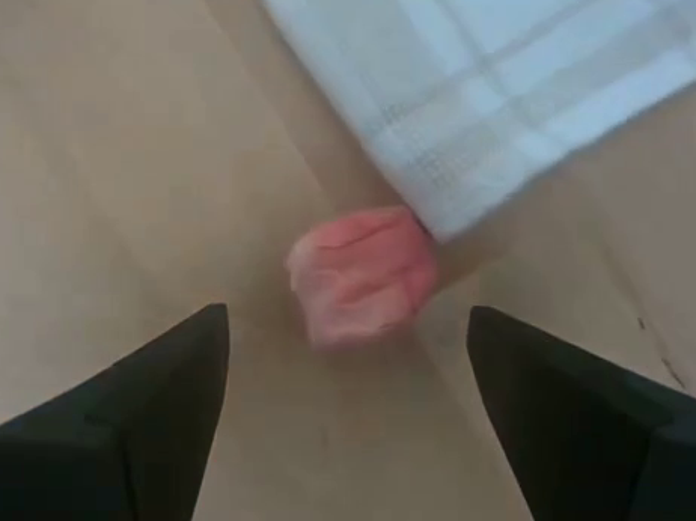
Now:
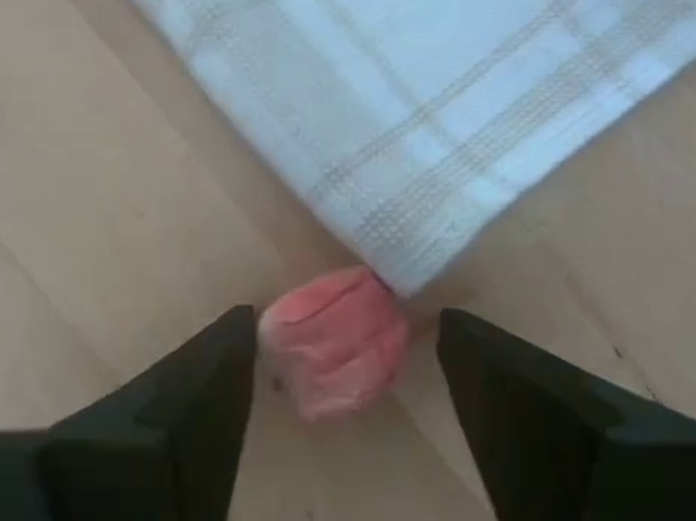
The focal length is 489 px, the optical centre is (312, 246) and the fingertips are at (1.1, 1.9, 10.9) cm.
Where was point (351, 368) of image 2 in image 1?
[375, 299]
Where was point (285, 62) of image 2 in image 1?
out of view
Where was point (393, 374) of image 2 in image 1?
[416, 310]
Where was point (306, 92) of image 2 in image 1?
[374, 30]
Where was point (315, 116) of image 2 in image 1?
[380, 54]
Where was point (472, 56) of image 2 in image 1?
[542, 11]
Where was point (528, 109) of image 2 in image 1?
[591, 68]
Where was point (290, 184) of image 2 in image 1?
[345, 116]
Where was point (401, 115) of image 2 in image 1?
[464, 62]
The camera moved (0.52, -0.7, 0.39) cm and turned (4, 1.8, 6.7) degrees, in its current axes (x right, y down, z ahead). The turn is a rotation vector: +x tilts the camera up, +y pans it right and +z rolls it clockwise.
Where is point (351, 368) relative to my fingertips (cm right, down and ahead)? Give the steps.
In image 1: (375, 299)
Lens distortion: small
With the camera's turn undone = (375, 299) rotated by (-4, -1.8, -6.7) degrees = (368, 327)
Shift in y = 327 - 368 = -41 px
Pixels from centre = 327 - 246 = 81 px
Depth = (focal length * move down - pixels from centre * move ahead) / shift = (489 * (-0.7) - 81 * 0.39) / (-41) = (-342.3 - 31.59) / (-41) = -373.89 / (-41) = 9.1 cm
Right of the camera = (x - centre x) * depth / focal length = (351 - 312) * 9.1 / 489 = 0.7 cm
Down from the camera = (y - centre y) * depth / focal length = (368 - 246) * 9.1 / 489 = 2.3 cm
Offset = (right, down, depth) - fingertips = (0.7, 2.3, 9.1) - (1.1, 1.9, 10.9) = (-0.4, 0.4, -1.8) cm
If I closed now, would that point be between the fingertips? yes
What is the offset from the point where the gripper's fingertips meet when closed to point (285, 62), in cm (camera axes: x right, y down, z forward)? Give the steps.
In image 1: out of view, so can't triangulate
Depth by eye: about 8.9 cm
Right of the camera = (x - centre x) * depth / focal length = (285 - 312) * 8.9 / 489 = -0.5 cm
Down from the camera = (y - centre y) * depth / focal length = (62 - 246) * 8.9 / 489 = -3.3 cm
Offset = (right, down, depth) - fingertips = (-0.5, -3.3, 8.9) - (1.1, 1.9, 10.9) = (-1.6, -5.2, -2.0) cm
If I closed now, would that point be between the fingertips? no
